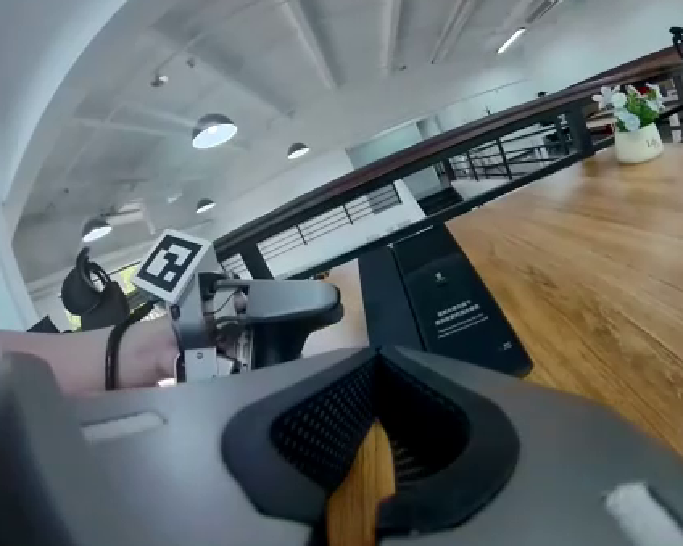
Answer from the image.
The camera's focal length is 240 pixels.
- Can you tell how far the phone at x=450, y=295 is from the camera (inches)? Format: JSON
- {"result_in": 8.4}
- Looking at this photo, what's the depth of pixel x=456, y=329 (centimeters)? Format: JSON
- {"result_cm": 19.1}
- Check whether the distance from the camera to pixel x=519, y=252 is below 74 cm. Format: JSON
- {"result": true}
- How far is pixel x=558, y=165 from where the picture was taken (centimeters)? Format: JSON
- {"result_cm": 57.4}
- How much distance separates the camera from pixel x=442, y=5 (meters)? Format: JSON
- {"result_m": 2.322}
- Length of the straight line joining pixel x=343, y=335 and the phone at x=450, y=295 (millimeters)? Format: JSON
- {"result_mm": 192}
